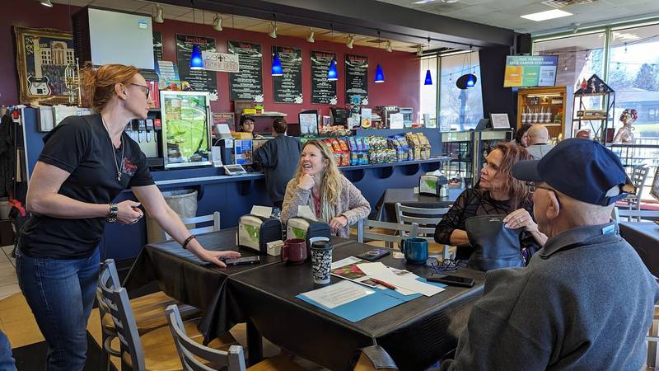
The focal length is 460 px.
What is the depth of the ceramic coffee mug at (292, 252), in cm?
206.8
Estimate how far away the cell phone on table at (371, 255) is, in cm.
216.4
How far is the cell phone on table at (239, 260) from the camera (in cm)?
211.2
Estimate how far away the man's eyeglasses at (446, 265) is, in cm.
200.7
